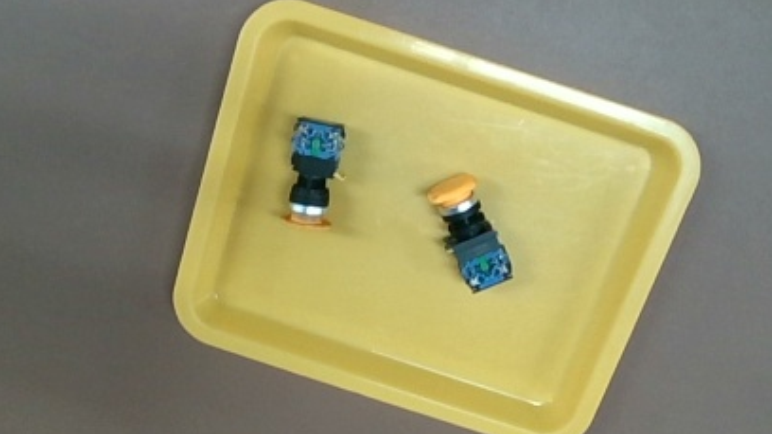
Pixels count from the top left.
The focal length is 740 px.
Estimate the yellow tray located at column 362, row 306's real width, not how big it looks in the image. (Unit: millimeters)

Something like 331 millimeters.

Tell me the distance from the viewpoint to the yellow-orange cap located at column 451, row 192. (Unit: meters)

0.514 meters from the camera.

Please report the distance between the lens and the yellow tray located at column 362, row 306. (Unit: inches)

I'd estimate 22.6 inches.

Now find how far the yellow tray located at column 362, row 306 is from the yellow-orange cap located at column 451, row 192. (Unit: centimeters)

Around 12.1 centimeters.

